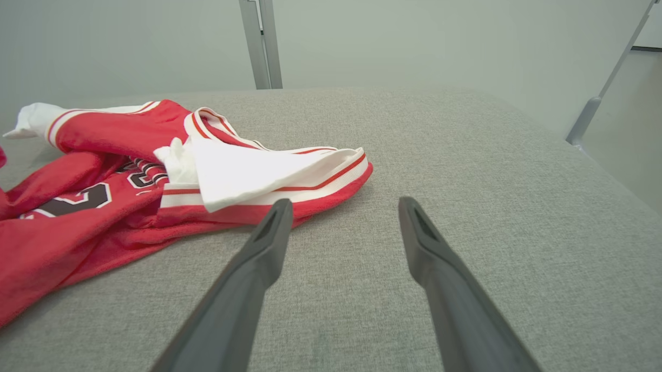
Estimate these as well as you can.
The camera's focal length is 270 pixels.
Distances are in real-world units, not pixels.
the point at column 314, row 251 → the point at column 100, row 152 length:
0.20 meters
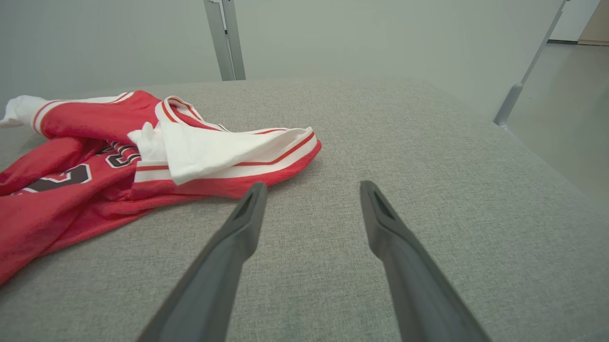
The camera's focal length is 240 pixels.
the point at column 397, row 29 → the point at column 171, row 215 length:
0.75 meters
